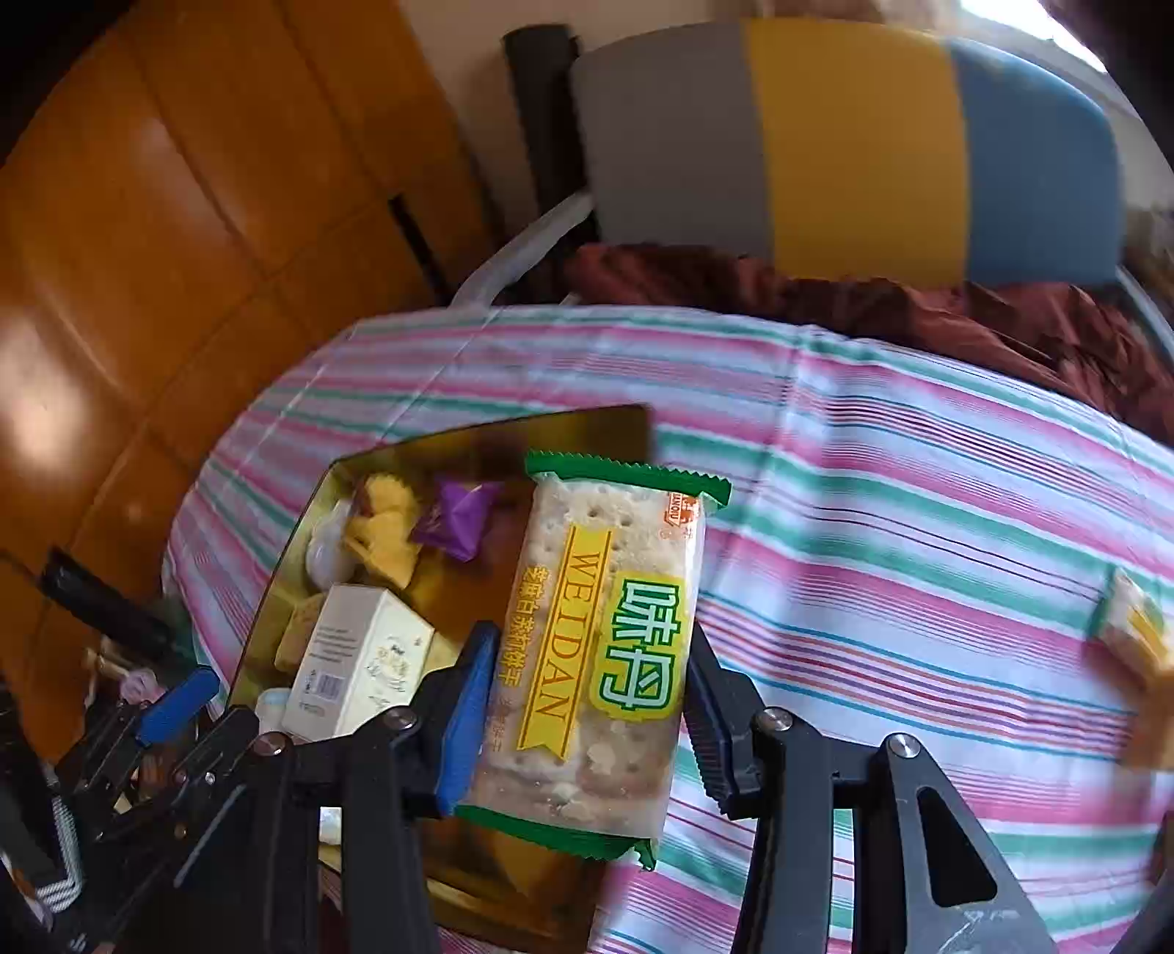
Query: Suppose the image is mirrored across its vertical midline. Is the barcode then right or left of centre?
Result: right
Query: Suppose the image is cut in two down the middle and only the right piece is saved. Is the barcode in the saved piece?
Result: no
